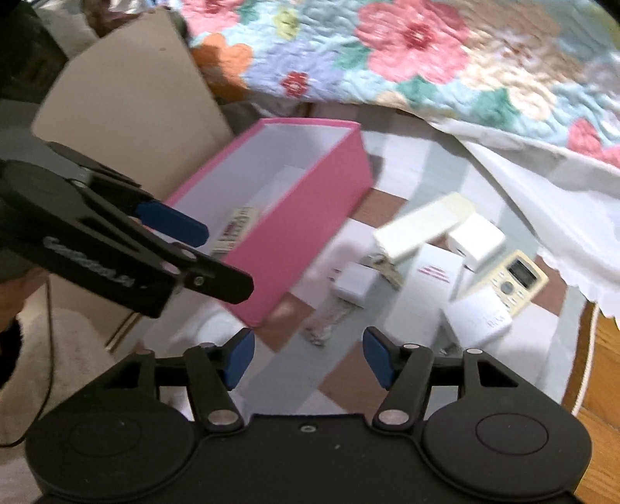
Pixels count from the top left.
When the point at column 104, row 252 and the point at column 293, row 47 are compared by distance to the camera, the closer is the point at column 104, row 252.
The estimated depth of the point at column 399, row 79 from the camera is 29.4 centimetres.
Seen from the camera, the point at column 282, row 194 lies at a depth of 48.0 centimetres.
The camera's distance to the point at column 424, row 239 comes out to 30.9 centimetres.
